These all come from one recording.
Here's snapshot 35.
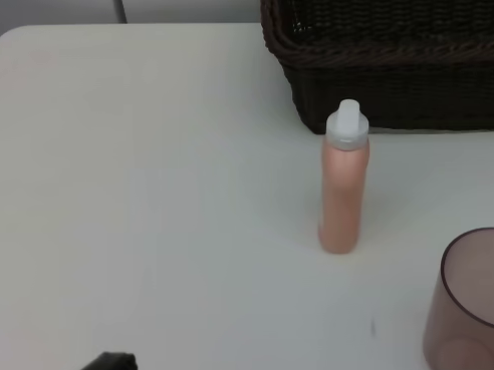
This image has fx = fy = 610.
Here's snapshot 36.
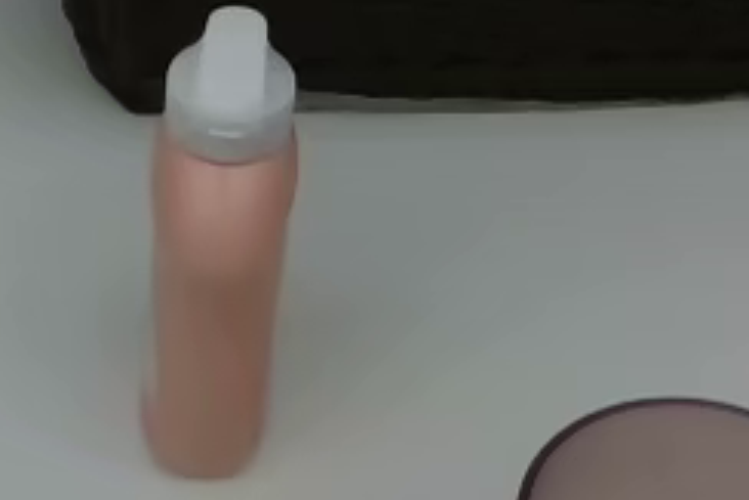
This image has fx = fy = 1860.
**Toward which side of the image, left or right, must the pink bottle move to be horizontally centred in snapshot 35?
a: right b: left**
b

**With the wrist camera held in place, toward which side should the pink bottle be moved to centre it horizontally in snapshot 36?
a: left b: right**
b

